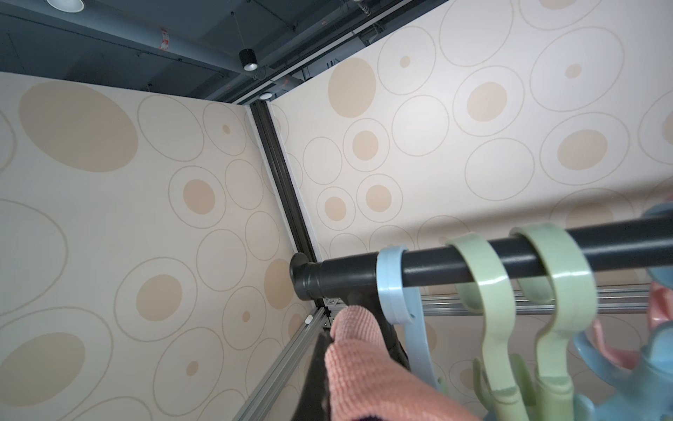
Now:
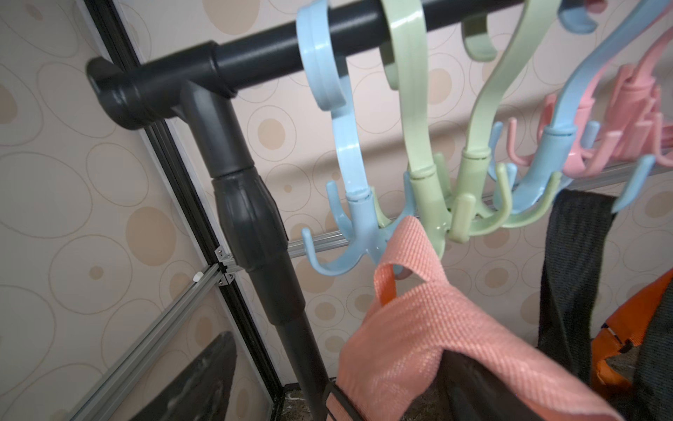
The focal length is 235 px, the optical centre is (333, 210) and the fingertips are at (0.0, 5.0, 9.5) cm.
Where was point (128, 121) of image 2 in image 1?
[307, 295]
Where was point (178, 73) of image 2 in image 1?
[349, 278]
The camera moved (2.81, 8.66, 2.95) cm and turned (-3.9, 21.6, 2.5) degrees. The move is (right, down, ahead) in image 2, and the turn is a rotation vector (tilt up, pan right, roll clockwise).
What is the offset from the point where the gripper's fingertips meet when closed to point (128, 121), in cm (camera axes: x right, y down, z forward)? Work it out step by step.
In image 1: (307, 295)
Lens distortion: small
Without the rotation = (307, 295) rotated by (3.9, -21.6, -2.5) degrees = (214, 289)
Disparity in y = 289 - 121 = 168 px
Pixels from centre = 289 - 210 = 79 px
Depth = (focal length * move down - pixels from centre * move ahead) / disparity = (235 * 8.66 - 79 * 2.95) / 168 = (2035.1 - 233.05) / 168 = 1802.05 / 168 = 10.7 cm
Right of the camera ~ -9.3 cm
Down from the camera ~ -3.8 cm
From the fingertips = (right, down, depth) - fingertips = (-9.3, -3.8, 10.7) - (0.0, 5.0, 9.5) = (-9.3, -8.8, 1.2) cm
If I closed now, would that point be between the fingertips? no
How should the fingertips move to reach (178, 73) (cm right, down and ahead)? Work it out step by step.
In image 1: (349, 278)
Lens distortion: small
Without the rotation = (349, 278) rotated by (3.9, -21.6, -2.5) degrees = (261, 265)
Disparity in y = 265 - 73 = 192 px
Pixels from centre = 265 - 210 = 55 px
Depth = (focal length * move down - pixels from centre * move ahead) / disparity = (235 * 8.66 - 55 * 2.95) / 192 = (2035.1 - 162.25) / 192 = 1872.85 / 192 = 9.8 cm
Right of the camera ~ -6.4 cm
Down from the camera ~ -5.3 cm
From the fingertips = (right, down, depth) - fingertips = (-6.4, -5.3, 9.8) - (0.0, 5.0, 9.5) = (-6.4, -10.3, 0.3) cm
If I closed now, would that point be between the fingertips? no
